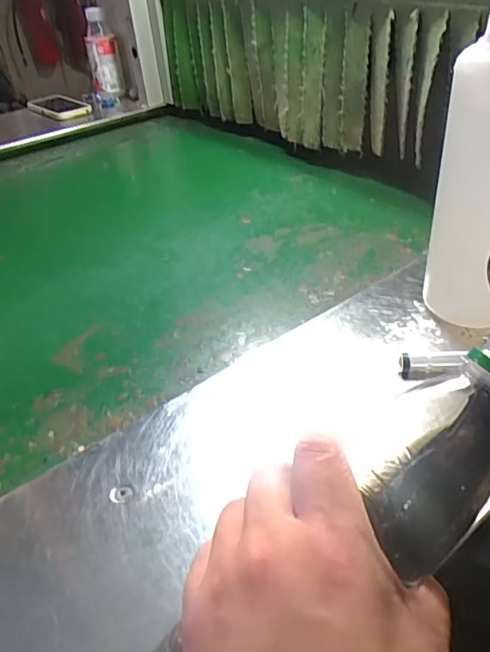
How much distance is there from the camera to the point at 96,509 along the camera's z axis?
1.222 feet

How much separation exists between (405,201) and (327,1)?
30.8 cm

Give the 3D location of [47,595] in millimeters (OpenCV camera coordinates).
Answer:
(-119, 163, 327)

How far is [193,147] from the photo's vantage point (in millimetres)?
1098

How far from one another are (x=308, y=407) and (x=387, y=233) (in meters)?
0.372

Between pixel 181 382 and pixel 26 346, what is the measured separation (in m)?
0.199

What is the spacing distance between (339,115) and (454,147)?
49.2cm

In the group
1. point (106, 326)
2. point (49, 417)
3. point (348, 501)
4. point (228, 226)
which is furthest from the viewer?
point (228, 226)

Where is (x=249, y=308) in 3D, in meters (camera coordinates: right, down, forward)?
(0.005, -0.020, 0.611)

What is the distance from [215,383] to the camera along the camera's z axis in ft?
1.528

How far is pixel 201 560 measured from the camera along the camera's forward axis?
9.01 inches

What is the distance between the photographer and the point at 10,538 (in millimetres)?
359

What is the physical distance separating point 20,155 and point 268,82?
493 mm

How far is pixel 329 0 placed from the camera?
0.776 metres

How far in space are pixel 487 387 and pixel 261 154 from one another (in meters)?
0.896

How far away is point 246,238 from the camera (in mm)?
740

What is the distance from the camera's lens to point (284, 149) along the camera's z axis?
1.007 metres

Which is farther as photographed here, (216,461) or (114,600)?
(216,461)

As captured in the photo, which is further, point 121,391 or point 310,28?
point 310,28

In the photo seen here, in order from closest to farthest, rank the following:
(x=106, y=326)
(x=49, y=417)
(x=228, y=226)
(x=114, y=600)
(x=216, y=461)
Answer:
(x=114, y=600) → (x=216, y=461) → (x=49, y=417) → (x=106, y=326) → (x=228, y=226)

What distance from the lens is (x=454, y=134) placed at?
40.6 cm

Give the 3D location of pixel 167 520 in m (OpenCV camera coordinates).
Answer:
(-0.052, 0.131, 0.360)

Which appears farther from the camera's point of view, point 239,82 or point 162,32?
point 162,32
